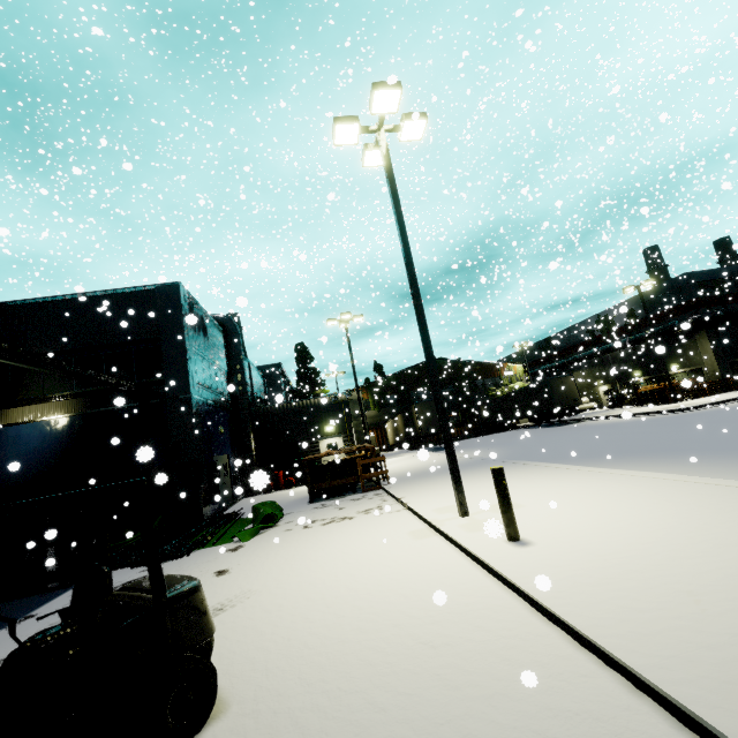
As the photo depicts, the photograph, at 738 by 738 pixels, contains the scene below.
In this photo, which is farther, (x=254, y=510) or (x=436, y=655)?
(x=254, y=510)

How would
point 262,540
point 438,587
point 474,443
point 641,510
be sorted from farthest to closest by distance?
point 474,443
point 262,540
point 641,510
point 438,587

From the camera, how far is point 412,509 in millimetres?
9734

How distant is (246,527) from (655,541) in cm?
1112

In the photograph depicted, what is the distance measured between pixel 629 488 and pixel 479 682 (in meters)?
6.39

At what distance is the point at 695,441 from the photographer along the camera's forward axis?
42.9 ft

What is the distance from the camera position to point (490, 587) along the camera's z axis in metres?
4.84

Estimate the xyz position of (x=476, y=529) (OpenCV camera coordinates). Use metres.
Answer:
(2.01, 2.99, 6.86)

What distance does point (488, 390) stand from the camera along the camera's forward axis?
155 feet

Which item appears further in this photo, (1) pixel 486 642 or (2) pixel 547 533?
(2) pixel 547 533

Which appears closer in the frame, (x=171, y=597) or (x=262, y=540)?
(x=171, y=597)

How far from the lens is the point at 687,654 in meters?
2.83

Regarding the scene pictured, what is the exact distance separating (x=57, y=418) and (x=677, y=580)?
1872cm

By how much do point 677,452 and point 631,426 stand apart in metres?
11.3

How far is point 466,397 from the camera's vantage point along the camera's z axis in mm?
46594

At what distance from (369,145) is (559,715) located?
11520 mm

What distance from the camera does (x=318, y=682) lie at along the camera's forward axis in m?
3.58

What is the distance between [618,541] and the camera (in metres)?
5.17

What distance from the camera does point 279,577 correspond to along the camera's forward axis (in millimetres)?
6777

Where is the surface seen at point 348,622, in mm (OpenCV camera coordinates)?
(-253, 3172, 4625)

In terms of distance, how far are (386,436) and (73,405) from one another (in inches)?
1341

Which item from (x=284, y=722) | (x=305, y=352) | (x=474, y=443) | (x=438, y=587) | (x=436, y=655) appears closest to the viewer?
(x=284, y=722)

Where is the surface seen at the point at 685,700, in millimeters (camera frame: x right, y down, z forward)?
(2084, 2183, 2430)
